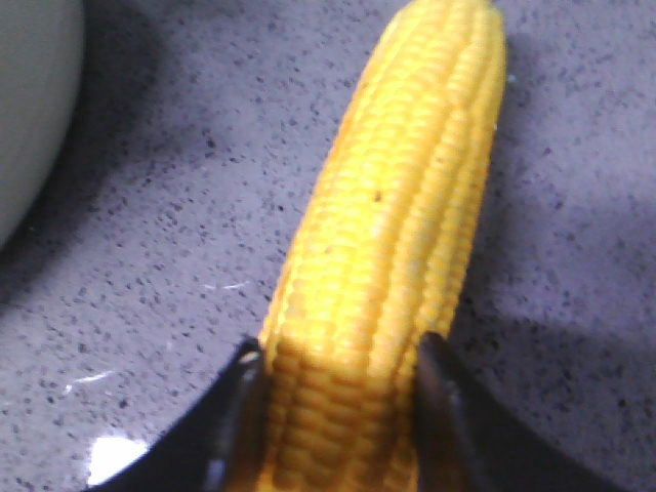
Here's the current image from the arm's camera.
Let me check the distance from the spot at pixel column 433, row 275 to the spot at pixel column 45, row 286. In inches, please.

~6.0 in.

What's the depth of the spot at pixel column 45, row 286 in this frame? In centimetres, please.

~19.3 cm.

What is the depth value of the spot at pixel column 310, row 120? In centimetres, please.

~19.0 cm.

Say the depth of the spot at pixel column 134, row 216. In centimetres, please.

~19.4 cm.

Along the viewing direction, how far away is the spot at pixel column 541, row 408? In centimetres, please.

~14.6 cm.

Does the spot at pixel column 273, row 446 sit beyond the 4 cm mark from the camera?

Yes.

